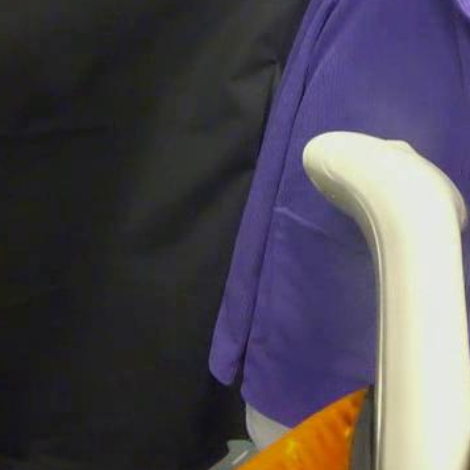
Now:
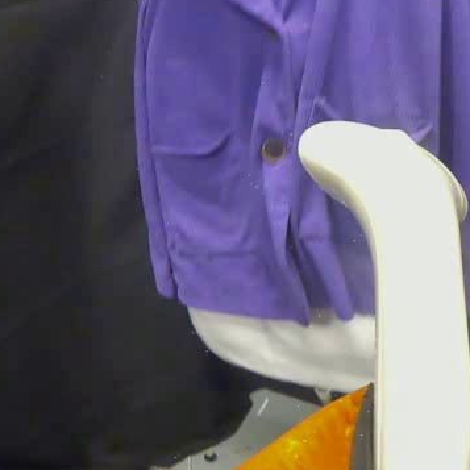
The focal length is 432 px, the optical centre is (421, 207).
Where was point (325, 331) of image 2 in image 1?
out of view
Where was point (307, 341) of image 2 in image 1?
out of view
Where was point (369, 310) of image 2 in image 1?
out of view
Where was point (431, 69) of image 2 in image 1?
out of view
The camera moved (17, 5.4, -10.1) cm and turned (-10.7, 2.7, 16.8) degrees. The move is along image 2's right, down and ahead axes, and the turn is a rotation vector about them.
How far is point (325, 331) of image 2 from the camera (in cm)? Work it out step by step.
In image 1: out of view, so can't triangulate
Depth by eye ≈ 42.1 cm
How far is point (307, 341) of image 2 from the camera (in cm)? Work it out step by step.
In image 1: out of view, so can't triangulate
Depth by eye ≈ 43.0 cm
